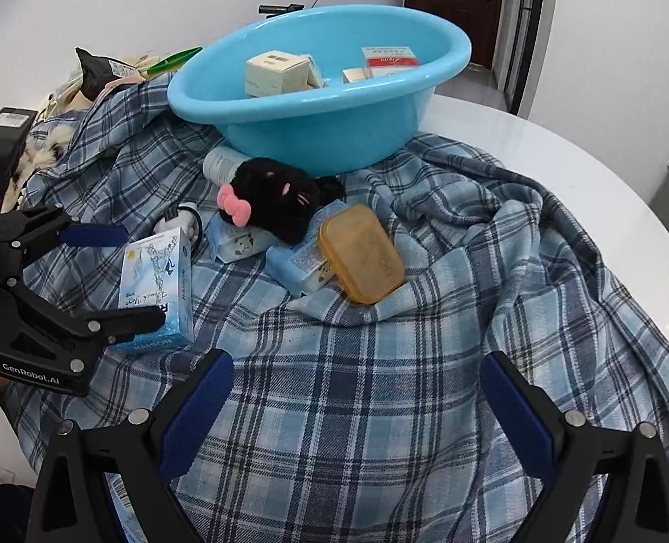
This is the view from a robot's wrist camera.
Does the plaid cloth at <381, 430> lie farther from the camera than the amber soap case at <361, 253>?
Nope
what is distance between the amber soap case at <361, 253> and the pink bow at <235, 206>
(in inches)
Roughly 3.6 inches
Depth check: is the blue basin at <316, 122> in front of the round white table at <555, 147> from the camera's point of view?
Yep
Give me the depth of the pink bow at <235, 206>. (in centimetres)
Roughly 19.7 centimetres
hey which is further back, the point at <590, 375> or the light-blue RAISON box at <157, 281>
The light-blue RAISON box at <157, 281>
